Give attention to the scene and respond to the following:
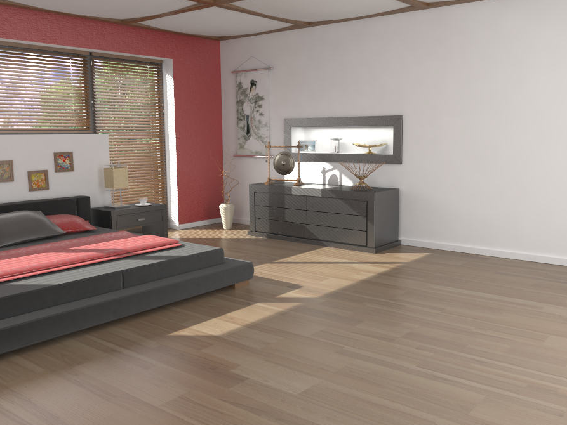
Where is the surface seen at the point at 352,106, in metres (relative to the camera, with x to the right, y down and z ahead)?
(0.77, -1.17, 6.22)

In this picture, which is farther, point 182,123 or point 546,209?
point 182,123

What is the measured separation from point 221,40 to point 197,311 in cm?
430

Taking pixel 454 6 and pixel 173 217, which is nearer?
pixel 454 6

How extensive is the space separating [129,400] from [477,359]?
5.76 ft

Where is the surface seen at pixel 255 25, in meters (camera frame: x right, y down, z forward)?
(-0.30, -2.00, 6.02)

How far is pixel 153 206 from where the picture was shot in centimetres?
615

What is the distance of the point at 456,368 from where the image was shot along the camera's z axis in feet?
9.36

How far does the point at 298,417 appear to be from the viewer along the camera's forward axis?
239cm

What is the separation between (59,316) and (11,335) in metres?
0.28

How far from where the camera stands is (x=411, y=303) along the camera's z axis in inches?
155

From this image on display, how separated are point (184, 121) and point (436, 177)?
3219 millimetres

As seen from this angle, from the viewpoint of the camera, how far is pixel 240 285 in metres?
4.41

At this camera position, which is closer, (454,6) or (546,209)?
(546,209)

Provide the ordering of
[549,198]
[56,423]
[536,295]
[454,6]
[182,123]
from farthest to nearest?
[182,123] > [454,6] > [549,198] > [536,295] > [56,423]

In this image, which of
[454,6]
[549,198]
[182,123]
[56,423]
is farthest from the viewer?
[182,123]

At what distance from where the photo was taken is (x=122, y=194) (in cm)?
669

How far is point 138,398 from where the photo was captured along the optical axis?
8.49 feet

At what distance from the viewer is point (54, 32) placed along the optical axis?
571cm

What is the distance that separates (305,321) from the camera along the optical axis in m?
3.60

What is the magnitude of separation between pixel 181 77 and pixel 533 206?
4.33m

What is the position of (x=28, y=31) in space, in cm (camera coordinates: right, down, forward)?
(-248, -176, 551)

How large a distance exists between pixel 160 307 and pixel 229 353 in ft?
3.31
